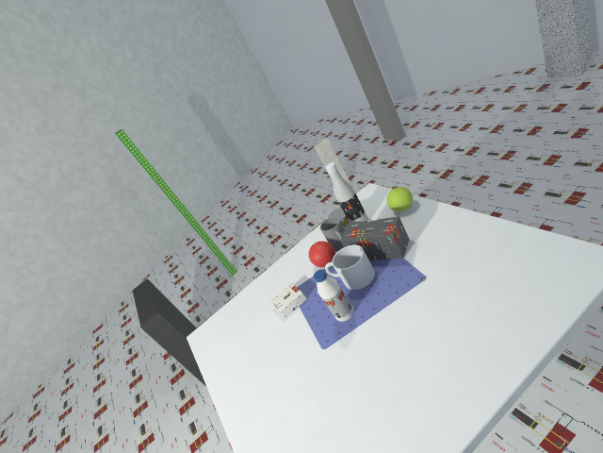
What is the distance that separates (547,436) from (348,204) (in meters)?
1.05

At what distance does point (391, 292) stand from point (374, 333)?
4.84 inches

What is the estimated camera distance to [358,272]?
979 millimetres

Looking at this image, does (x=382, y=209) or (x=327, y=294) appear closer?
(x=327, y=294)

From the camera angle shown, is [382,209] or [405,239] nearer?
[405,239]

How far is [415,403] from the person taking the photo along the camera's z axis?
2.322 feet

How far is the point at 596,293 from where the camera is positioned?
700 millimetres

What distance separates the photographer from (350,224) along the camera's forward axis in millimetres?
1103

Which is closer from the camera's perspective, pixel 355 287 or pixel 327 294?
pixel 327 294

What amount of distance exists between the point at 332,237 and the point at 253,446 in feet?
1.93

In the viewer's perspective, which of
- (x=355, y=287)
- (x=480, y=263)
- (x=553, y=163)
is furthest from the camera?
(x=553, y=163)

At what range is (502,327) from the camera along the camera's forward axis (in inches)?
29.06

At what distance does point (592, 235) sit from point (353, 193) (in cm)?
136.1

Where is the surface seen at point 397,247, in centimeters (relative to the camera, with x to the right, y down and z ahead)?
(25.1, 5.6, 99.7)

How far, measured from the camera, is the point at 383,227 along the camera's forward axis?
1014mm

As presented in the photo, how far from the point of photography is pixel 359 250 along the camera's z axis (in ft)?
3.38

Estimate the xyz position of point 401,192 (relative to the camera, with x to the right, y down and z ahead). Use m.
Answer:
(0.300, -0.100, 1.133)

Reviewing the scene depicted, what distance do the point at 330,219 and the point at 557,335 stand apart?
0.67 m

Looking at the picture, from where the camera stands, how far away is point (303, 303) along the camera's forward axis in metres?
1.07

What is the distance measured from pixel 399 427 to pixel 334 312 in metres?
0.30

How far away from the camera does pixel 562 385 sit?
1.38 m

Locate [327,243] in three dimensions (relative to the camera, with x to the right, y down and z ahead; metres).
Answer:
(0.077, 0.052, 1.127)

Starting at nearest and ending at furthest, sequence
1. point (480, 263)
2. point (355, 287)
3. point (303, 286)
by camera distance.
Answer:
point (480, 263) → point (355, 287) → point (303, 286)
